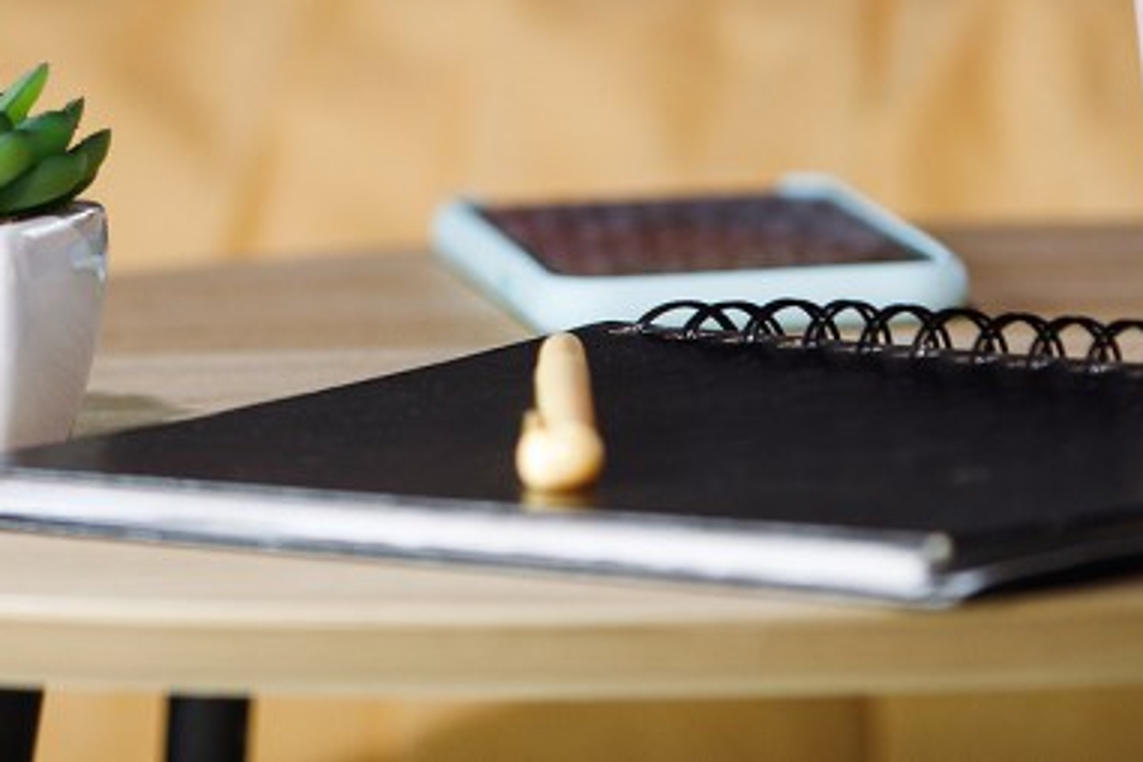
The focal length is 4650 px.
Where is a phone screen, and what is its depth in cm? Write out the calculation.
Position in the image: (694, 232)
Edges: (484, 214), (922, 256)
Span in pixels = sqrt((922 - 484)^2 + (256 - 214)^2) = 440 px
True span ≈ 8.6 cm
Depth = focal length * true span / span in pixels = 4650 * 8.6 / 440 = 90.9 cm
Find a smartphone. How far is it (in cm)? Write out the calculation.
Position in the image: (691, 253)
Edges: (433, 247), (949, 253)
Span in pixels = sqrt((949 - 433)^2 + (253 - 247)^2) = 516 px
True span ≈ 9.9 cm
Depth = focal length * true span / span in pixels = 4650 * 9.9 / 516 = 89.2 cm
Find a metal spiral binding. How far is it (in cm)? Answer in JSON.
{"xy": [1117, 343], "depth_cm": 79.0}
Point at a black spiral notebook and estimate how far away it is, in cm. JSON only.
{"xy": [841, 448], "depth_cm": 67.9}
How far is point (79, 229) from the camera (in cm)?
74.1
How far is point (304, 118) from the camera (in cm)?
122.7
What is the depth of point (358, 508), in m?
0.665
